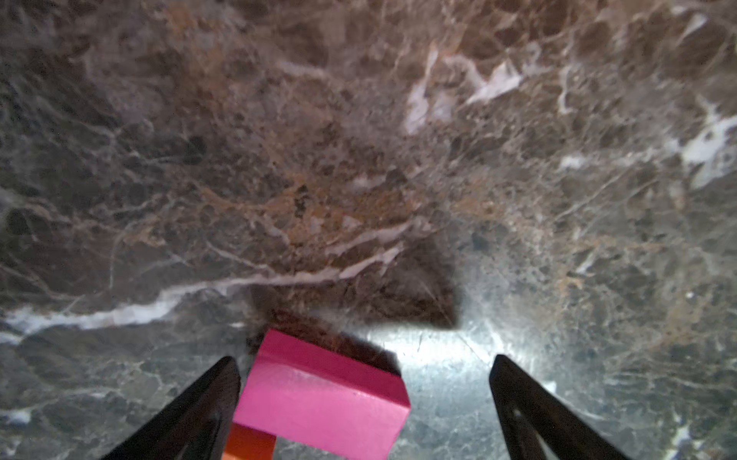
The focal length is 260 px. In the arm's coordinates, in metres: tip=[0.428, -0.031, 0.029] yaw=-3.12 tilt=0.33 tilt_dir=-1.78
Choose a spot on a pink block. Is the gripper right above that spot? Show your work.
Pink block: at (316, 398)
Going straight down, the gripper lands at: (361, 366)
Error right in the picture ≈ -0.017 m
Error up in the picture ≈ -0.007 m
Picture right, in the arm's axes = (cos(yaw), sin(yaw)) = (cos(-3.12), sin(-3.12)) = (-1.000, -0.022)
Picture up, in the arm's axes = (-sin(yaw), cos(yaw)) = (0.022, -1.000)
Move = error right * picture right + error up * picture up = -0.017 * (-1.000, -0.022) + (-0.007) * (0.022, -1.000) = (0.017, 0.007) m
New position = tip + move = (0.428, -0.031) + (0.017, 0.007) = (0.445, -0.024) m
Length of the move = sqrt(0.017^2 + 0.007^2) = 0.018 m
Lined up (within 0.02 m)? 0.018 < 0.02, so yes
